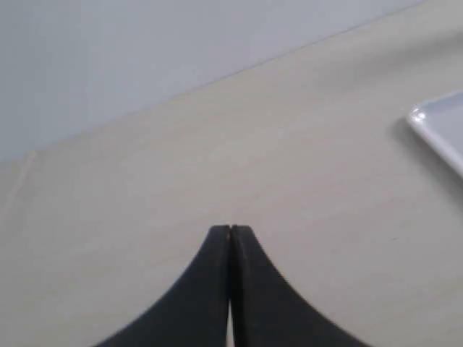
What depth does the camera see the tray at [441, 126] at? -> 35.7 centimeters.
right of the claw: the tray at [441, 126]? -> Yes.
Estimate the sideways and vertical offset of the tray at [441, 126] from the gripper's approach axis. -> 20.8 centimeters right; 2.5 centimeters down.
